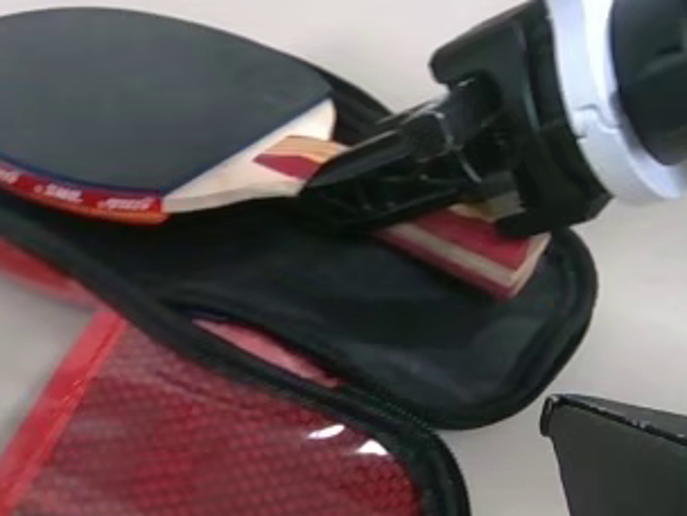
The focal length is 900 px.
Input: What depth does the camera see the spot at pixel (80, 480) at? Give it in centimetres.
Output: I'd estimate 21 centimetres.
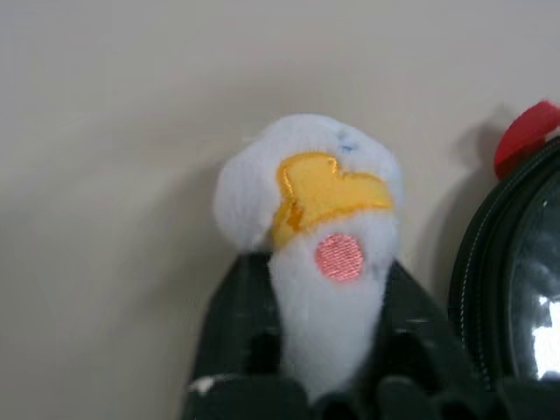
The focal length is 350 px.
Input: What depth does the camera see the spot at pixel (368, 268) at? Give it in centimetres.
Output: I'd estimate 6 centimetres.
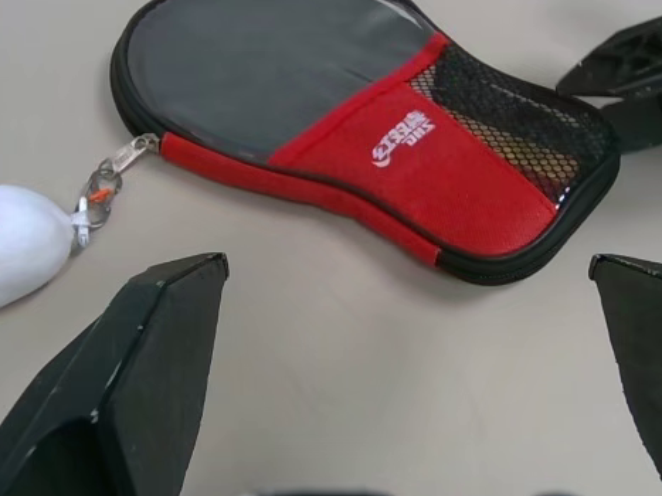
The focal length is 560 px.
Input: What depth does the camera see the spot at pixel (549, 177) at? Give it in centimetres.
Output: I'd estimate 24 centimetres.
